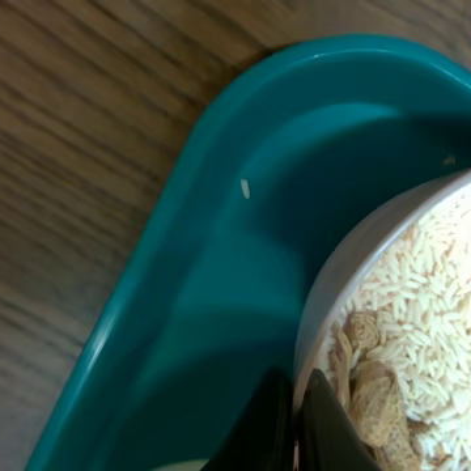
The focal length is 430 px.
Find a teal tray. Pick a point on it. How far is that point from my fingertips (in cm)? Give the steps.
Where the fingertips would meet: at (290, 387), depth ≈ 9.5 cm
Teal tray: at (355, 117), depth ≈ 11.4 cm
Ahead = object depth − fingertip depth = 11.4 − 9.5 = 1.9 cm
Right of the fingertips ≈ 1.7 cm
Down from the fingertips ≈ -6.6 cm
Distance = √(ahead² + right² + down²) = √(1.9² + 1.7² + (-6.6)²) = 7.1 cm
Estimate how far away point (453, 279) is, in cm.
11.9
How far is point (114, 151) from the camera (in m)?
0.12
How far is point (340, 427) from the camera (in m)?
0.07
